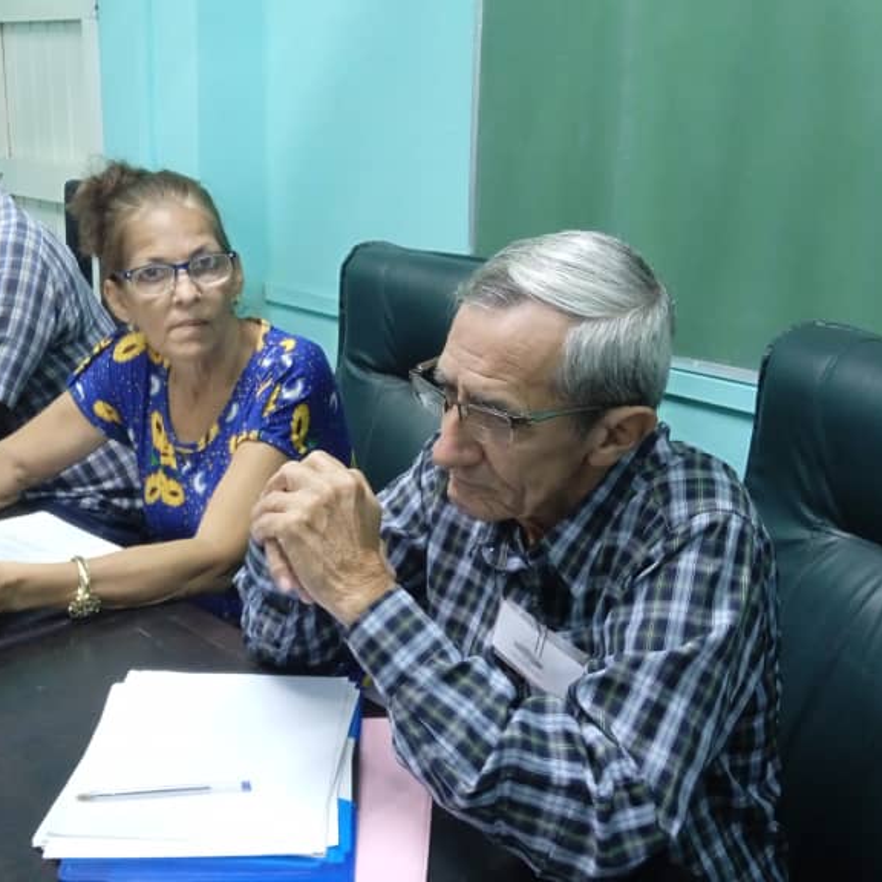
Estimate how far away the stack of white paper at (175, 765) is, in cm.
94.4
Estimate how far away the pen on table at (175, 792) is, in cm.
90.8
